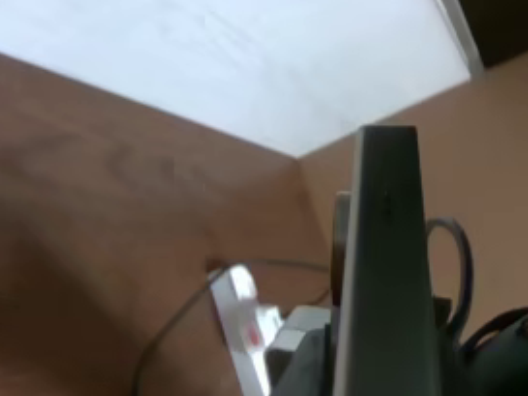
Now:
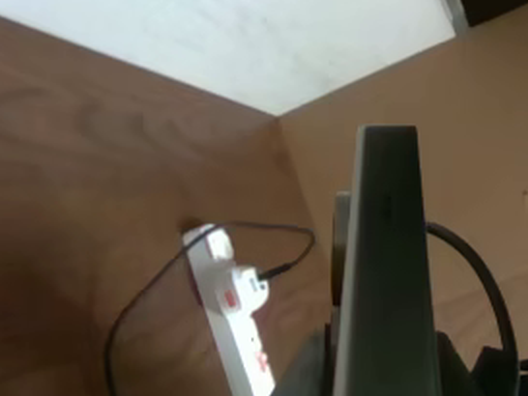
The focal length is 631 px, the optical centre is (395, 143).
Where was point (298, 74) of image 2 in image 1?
[319, 117]
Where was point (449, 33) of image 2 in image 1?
[465, 75]
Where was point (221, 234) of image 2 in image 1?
[244, 273]
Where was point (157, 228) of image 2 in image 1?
[184, 269]
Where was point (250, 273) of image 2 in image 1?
[273, 312]
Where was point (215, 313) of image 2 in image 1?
[239, 352]
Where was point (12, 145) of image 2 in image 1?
[51, 190]
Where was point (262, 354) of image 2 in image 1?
hidden
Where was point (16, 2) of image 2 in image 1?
[56, 55]
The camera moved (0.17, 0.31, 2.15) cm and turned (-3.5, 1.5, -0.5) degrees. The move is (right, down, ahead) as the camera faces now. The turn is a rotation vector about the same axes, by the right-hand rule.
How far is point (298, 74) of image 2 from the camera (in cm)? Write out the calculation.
Same point in image 1: (319, 117)
Lens distortion: small
Corrected for the turn = (319, 117) rotated by (3.5, -1.5, 0.5) degrees = (302, 77)
Shift in x = 302 - 298 = 4 px, too small to triangulate
Estimated depth ≈ 98.2 cm
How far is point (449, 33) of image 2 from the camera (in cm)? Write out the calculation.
Same point in image 1: (465, 75)
Lens distortion: small
Corrected for the turn = (465, 75) rotated by (3.5, -1.5, 0.5) degrees = (450, 36)
Shift in y = 36 - 33 = 3 px, too small to triangulate
Estimated depth ≈ 105.9 cm
